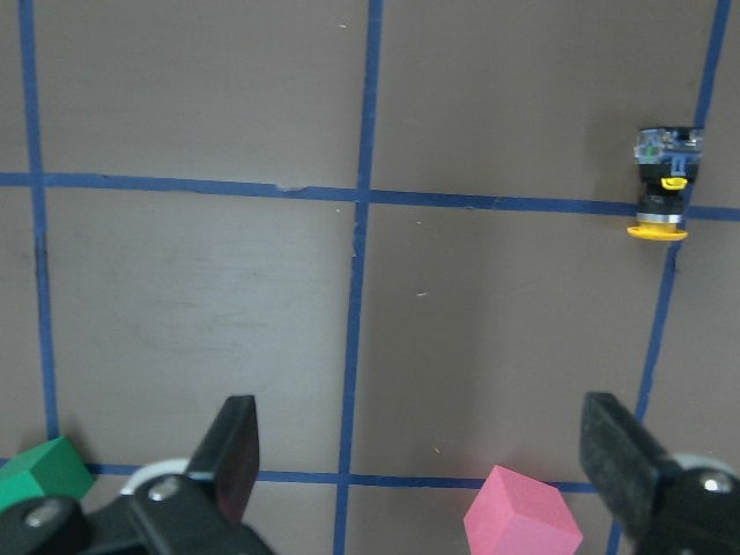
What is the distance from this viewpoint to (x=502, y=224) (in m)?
0.404

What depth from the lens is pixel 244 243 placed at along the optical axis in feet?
1.328

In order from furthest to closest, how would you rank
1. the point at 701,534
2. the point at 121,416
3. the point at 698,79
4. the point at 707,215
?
the point at 121,416, the point at 707,215, the point at 698,79, the point at 701,534

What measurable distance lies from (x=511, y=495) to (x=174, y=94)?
386 mm

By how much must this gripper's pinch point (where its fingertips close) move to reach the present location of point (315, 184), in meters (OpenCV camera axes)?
(-0.058, -0.105, 0.235)

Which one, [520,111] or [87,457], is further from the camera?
[87,457]

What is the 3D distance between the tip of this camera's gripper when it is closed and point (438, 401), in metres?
0.289

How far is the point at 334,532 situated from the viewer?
466 millimetres

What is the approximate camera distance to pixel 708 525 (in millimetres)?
86

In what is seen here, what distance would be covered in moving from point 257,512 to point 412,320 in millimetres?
215

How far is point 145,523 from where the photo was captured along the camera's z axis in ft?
0.296

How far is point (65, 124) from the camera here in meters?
0.382

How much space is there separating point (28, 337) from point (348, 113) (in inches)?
11.88

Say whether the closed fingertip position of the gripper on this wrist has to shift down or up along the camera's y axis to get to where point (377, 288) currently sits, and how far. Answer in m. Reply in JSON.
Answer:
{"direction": "up", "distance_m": 0.029}

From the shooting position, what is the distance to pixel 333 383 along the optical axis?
43.3 centimetres

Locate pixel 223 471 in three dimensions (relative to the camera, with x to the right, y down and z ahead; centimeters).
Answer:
(-3.3, 4.2, 11.5)

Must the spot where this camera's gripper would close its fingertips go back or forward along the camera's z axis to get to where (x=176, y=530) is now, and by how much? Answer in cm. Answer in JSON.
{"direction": "back", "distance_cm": 7.3}

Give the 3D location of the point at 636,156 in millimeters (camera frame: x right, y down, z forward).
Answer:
(180, -83, 378)

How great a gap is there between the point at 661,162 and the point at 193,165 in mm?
325

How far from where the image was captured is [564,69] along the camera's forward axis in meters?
0.378

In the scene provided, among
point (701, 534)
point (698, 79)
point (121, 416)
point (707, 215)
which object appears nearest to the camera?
point (701, 534)

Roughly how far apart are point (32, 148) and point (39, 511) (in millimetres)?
373

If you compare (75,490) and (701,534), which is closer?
(701,534)

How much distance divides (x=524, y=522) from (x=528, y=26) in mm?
351

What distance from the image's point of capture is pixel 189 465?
0.365 ft

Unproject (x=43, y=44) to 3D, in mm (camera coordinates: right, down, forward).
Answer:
(-230, -159, 369)
